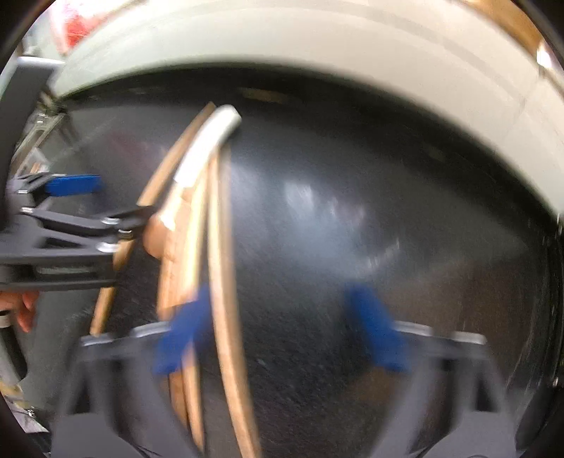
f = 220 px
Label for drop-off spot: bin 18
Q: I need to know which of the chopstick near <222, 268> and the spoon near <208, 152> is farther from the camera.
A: The spoon
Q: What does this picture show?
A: It shows a close view of long wooden sticks and a pale utensil on a dark surface, with gripper fingers at the left and bottom edges.
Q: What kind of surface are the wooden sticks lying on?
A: They are lying on a shiny black surface.
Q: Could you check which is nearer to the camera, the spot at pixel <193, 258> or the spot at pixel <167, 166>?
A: The spot at pixel <193, 258>
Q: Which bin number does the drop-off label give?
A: Bin 18
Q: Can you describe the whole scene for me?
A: Several light wooden sticks that look like chopsticks lie on a shiny black surface, along with a pale utensil. Blurry dark gripper fingers with blue parts show at the bottom, and another dark gripper with a blue part reaches in from the left near the sticks. A pale curved edge runs across the top.
